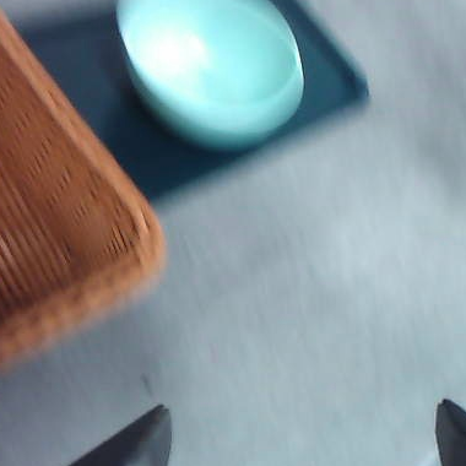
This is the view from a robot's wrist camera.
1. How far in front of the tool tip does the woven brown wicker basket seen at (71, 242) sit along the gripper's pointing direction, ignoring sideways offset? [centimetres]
That'd be 20.5 centimeters.
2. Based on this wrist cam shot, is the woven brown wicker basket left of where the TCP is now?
yes
